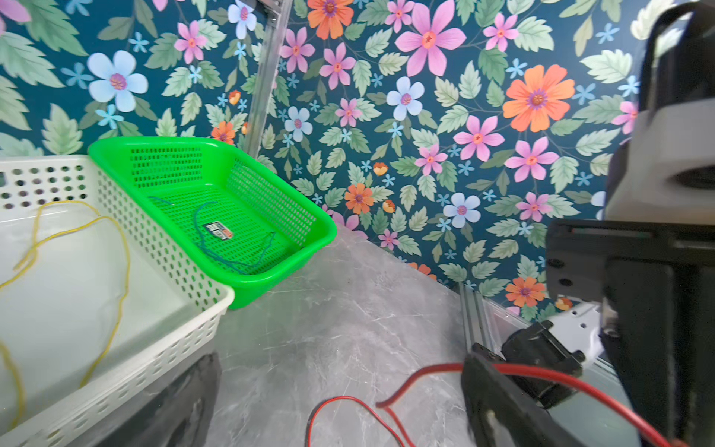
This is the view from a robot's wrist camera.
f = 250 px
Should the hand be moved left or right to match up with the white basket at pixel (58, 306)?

left

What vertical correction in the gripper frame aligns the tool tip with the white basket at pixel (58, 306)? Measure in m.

down by 0.121 m

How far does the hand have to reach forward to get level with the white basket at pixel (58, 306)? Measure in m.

0.156 m

